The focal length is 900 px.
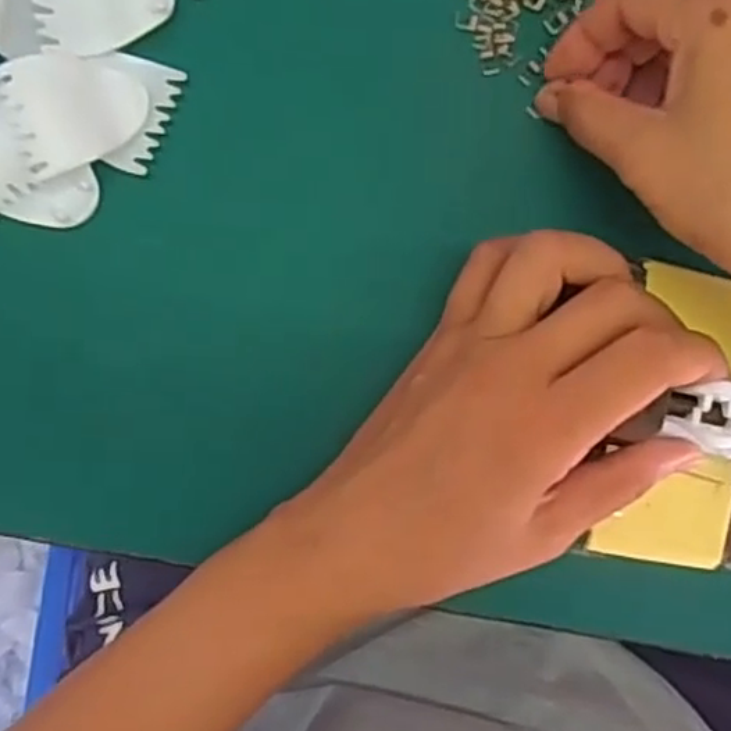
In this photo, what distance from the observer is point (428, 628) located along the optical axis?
0.450 meters

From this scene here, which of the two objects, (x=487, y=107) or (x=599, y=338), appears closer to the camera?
(x=599, y=338)

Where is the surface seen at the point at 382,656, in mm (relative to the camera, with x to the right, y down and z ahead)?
(9, 139, 436)

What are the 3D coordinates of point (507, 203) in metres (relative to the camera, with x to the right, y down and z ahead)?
(0.054, -0.061, 0.334)

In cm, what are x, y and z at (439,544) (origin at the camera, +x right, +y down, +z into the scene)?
(2.4, 5.7, 28.8)

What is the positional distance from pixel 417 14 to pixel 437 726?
285mm

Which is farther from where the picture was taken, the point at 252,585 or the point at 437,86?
the point at 437,86

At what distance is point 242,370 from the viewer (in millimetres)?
338

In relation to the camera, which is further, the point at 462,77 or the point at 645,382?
the point at 462,77

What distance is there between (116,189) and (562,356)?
6.59 inches

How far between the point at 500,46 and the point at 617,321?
0.121 meters

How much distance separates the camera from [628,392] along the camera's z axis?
0.860ft

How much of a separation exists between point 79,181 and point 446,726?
0.263 meters

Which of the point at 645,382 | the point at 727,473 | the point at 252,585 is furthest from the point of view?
the point at 727,473

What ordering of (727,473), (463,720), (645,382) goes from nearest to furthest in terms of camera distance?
1. (645,382)
2. (727,473)
3. (463,720)

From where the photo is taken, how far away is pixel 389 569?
29.3 cm

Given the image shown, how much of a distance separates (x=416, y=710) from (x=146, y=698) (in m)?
0.139

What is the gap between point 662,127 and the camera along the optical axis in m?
0.272

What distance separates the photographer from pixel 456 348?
295 millimetres

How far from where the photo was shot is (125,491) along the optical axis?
0.330m

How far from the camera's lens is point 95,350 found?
327mm

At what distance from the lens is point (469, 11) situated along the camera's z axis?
1.084 feet

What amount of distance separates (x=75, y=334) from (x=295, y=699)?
7.57 inches
